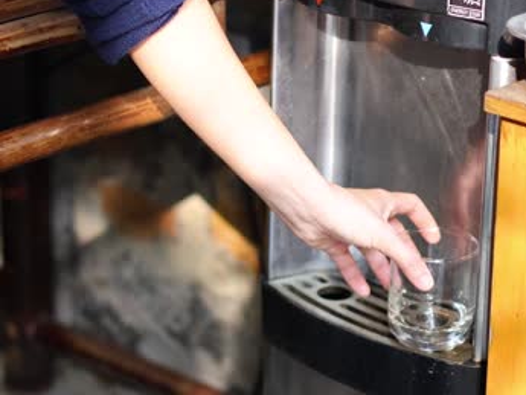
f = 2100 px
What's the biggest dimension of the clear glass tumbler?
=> Roughly 0.11 m.
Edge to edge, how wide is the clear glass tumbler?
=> Roughly 0.07 m.
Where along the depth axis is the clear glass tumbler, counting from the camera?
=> Roughly 1.79 m.
